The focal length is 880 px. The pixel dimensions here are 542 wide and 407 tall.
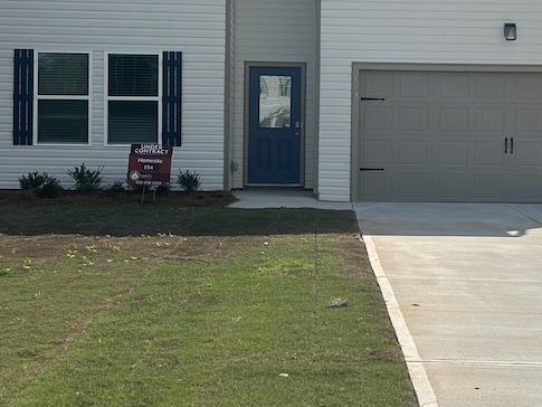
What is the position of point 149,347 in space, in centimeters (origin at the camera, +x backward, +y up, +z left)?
(-608, -95, 80)

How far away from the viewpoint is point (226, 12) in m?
14.7

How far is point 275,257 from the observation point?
9484mm

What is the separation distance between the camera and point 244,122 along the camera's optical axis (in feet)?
52.1

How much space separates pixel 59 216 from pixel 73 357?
285 inches

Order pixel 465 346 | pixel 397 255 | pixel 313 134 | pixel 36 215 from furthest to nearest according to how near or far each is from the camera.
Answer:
pixel 313 134 > pixel 36 215 > pixel 397 255 > pixel 465 346

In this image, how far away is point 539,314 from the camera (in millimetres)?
7213

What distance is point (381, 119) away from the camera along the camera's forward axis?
1480cm

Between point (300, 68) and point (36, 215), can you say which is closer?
point (36, 215)

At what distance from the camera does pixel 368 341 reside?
617 centimetres

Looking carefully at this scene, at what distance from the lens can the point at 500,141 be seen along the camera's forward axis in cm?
1469

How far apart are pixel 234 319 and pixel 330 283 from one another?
1.55m

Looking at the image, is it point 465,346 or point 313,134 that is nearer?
point 465,346

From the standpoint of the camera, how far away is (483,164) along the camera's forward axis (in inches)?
580

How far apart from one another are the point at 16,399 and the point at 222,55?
407 inches

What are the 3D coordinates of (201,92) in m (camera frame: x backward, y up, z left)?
(-14.88, 1.87, 1.16)

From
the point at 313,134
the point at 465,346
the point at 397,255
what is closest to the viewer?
the point at 465,346

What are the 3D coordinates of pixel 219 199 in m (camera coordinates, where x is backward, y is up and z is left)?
(-14.30, 0.07, 0.81)

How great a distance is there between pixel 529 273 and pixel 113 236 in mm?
5062

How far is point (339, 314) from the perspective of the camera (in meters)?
6.93

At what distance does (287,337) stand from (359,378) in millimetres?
1013

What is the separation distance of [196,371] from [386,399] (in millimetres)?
1215

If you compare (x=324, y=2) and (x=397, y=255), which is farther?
(x=324, y=2)
